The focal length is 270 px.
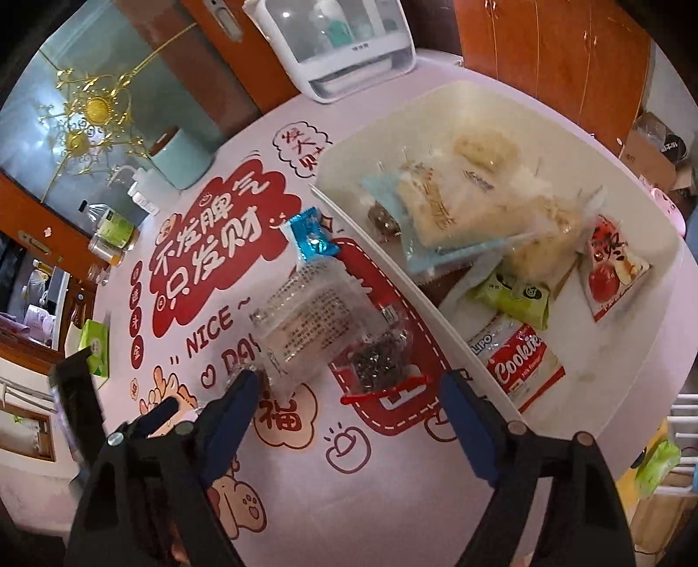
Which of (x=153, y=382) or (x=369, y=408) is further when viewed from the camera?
(x=153, y=382)

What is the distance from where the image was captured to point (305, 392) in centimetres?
23.7

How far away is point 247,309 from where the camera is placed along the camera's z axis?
0.294 metres

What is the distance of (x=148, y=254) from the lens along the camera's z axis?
0.443 meters

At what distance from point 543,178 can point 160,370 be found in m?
0.566

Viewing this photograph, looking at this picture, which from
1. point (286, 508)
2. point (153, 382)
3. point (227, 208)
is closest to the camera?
point (286, 508)

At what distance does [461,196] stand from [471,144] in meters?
0.125

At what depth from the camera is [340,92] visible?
39.9cm

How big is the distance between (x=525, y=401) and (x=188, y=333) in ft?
1.274

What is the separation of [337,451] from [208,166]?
58.1 centimetres

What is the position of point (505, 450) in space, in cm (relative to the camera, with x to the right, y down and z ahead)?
(4.3, 4.2, 5.6)

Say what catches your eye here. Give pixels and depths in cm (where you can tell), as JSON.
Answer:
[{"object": "clear printed bag", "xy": [309, 318]}, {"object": "blue-white packet", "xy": [312, 237], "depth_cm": 27.4}, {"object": "clear dark-snack bag", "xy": [377, 359]}, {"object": "apple pack", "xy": [613, 266]}]

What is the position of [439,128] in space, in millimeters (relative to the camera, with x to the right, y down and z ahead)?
(109, -207, 260)

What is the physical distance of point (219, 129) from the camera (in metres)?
0.512

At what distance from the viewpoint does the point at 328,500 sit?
0.192 metres

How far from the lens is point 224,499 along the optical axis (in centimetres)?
21.7

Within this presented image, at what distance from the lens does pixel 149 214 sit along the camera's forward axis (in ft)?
1.718

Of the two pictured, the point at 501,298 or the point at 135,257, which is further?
the point at 135,257
